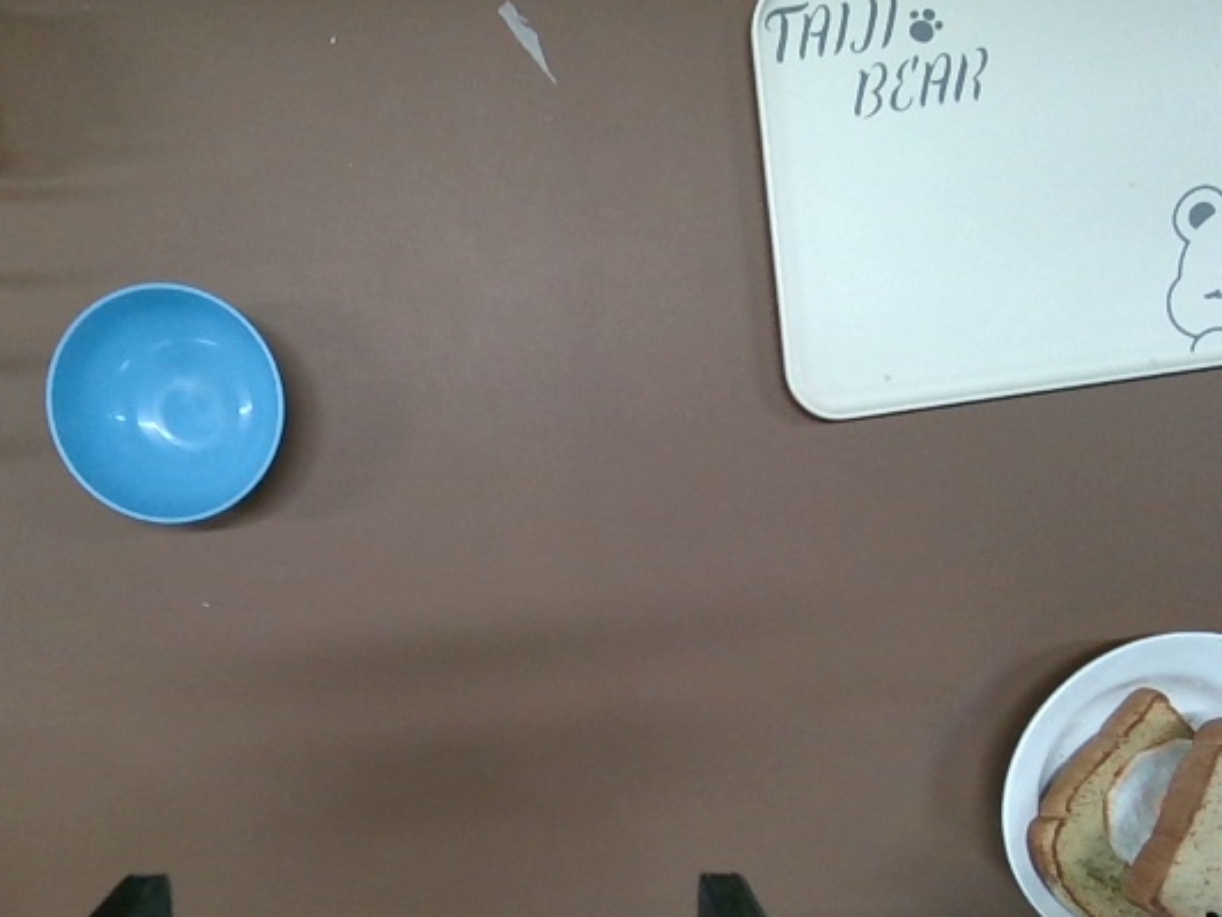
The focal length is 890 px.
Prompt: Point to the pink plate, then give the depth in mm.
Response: I can't see the pink plate here.

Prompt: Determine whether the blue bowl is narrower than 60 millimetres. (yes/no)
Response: no

